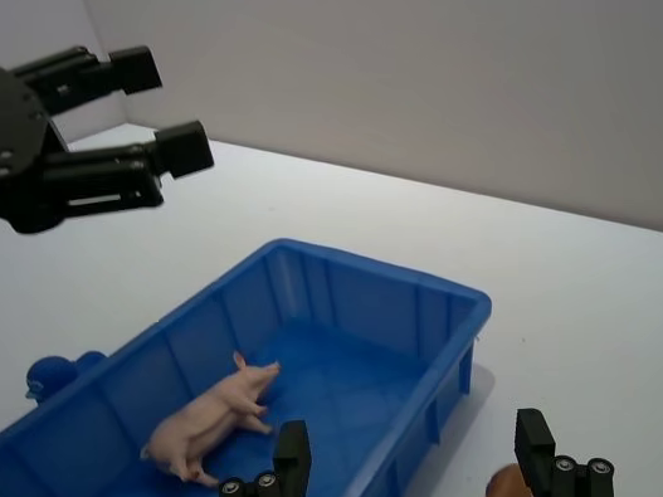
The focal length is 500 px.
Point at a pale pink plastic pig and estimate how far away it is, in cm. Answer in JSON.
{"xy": [189, 433], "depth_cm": 29.0}
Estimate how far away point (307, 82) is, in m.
0.603
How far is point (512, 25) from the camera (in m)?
0.456
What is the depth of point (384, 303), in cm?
35.0
